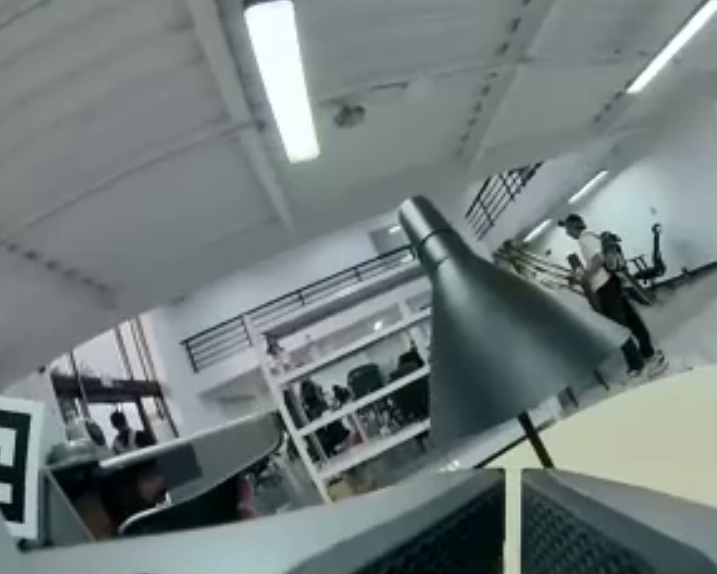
Which one's further back, the spot at pixel x=466, y=3 or the spot at pixel x=212, y=278? the spot at pixel x=212, y=278
Which one's further back, the spot at pixel x=511, y=41 or the spot at pixel x=179, y=348? the spot at pixel x=179, y=348
Which one's further back, the spot at pixel x=542, y=36 or the spot at pixel x=421, y=182? the spot at pixel x=421, y=182
Distance between the spot at pixel x=212, y=278 and the spot at pixel x=511, y=41 please 3.54m
